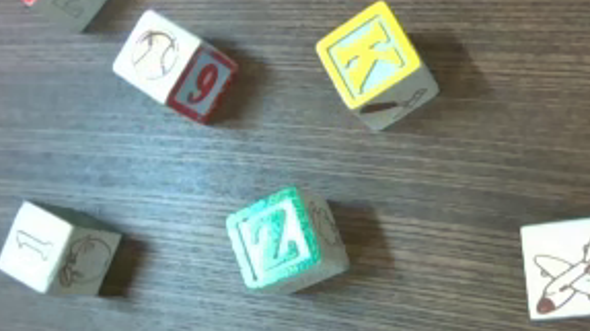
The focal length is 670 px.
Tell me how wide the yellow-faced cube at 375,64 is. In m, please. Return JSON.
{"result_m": 0.030}
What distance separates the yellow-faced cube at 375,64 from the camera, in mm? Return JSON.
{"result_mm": 229}
